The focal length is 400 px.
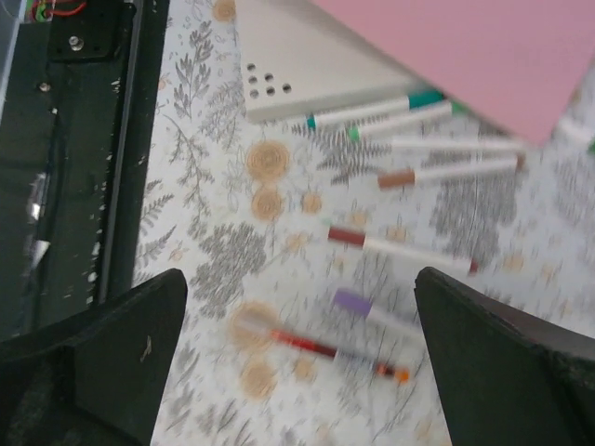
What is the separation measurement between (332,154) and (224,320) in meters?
0.172

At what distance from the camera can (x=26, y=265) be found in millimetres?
362

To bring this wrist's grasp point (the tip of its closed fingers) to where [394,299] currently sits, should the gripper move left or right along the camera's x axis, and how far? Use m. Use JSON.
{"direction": "right", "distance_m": 0.078}

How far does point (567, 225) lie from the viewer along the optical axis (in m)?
0.328

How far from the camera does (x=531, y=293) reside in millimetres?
318

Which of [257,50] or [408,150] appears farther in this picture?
[257,50]

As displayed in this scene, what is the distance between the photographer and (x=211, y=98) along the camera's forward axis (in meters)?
0.390

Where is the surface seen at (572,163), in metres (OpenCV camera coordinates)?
(0.236, -0.052, 0.341)

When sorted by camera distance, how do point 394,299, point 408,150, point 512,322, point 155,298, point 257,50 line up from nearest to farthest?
1. point 512,322
2. point 155,298
3. point 394,299
4. point 408,150
5. point 257,50

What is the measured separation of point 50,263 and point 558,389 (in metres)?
0.399

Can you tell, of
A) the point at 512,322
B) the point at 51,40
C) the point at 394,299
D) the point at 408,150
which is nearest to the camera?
the point at 512,322

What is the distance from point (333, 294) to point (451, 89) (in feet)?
0.650

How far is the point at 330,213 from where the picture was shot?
35.0 centimetres

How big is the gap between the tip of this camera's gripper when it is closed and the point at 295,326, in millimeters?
192

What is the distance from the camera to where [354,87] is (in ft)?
1.170

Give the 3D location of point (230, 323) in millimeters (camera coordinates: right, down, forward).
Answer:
(-56, 84, 335)

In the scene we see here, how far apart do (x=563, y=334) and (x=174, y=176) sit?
34.3cm

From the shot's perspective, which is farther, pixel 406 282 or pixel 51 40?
pixel 51 40

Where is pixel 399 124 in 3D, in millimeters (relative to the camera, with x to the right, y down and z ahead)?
(90, -88, 355)

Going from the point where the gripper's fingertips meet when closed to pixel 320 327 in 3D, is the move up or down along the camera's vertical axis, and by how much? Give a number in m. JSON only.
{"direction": "down", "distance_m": 0.065}

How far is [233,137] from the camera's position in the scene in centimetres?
37.7

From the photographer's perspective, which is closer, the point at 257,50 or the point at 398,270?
the point at 398,270

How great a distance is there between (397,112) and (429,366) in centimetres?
21.8

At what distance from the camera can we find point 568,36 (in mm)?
347

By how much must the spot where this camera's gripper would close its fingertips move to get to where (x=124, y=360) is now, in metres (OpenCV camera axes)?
(-0.044, 0.014, -0.050)

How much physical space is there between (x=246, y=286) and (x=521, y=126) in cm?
26.6

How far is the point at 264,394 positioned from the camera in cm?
31.9
